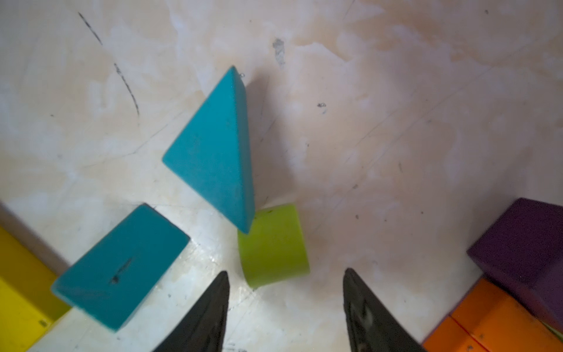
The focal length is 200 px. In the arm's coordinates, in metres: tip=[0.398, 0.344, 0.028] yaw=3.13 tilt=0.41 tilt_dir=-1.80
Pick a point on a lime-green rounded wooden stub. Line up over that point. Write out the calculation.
Lime-green rounded wooden stub: pixel (274, 244)
Spot straight below the gripper: (284, 286)
Error right in the image ≈ -0.005 m
Error up in the image ≈ 0.021 m
Image right, in the arm's axes = (cos(yaw), sin(yaw)) = (cos(3.13), sin(3.13)) = (-1.000, 0.012)
Image up, in the arm's axes = (-sin(yaw), cos(yaw)) = (-0.012, -1.000)
Move = error right * image right + error up * image up = -0.005 * (-1.000, 0.012) + 0.021 * (-0.012, -1.000) = (0.005, -0.021) m
Target = tip + move = (0.398, 0.344) + (0.005, -0.021) = (0.403, 0.323) m
Length of the move = sqrt(0.005^2 + (-0.021)^2) = 0.022 m
Lined up before moving (within 0.02 m)? 0.022 >= 0.02, so no
